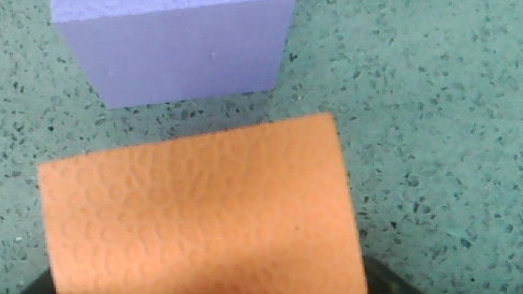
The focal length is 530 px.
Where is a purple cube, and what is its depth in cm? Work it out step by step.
Position in the image: (166, 19)
Endpoints: (54, 23), (290, 23)
Size in pixels = 290 - 54 = 236 px
True size ≈ 6.0 cm
Depth = focal length · true size / size in pixels = 530 · 6.0 / 236 = 13.5 cm
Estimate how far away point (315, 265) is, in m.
0.097
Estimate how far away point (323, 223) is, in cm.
9.8
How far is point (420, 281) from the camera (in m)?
0.167
